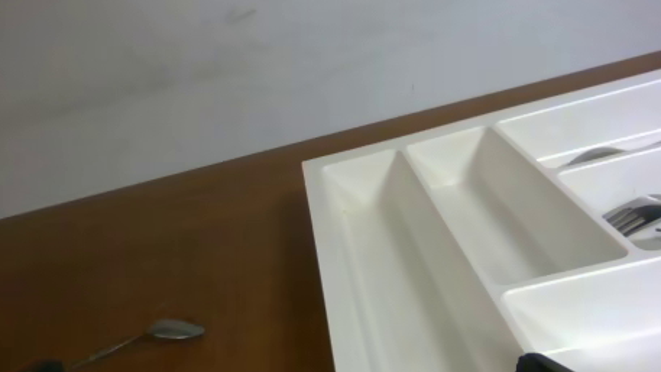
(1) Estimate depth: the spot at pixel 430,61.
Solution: ~59.0 centimetres
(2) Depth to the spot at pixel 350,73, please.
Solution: ~58.5 centimetres
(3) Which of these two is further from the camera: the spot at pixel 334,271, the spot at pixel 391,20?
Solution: the spot at pixel 391,20
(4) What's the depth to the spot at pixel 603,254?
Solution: ~28.6 centimetres
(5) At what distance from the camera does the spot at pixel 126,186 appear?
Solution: ~61.6 centimetres
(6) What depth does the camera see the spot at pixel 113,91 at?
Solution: ~56.0 centimetres
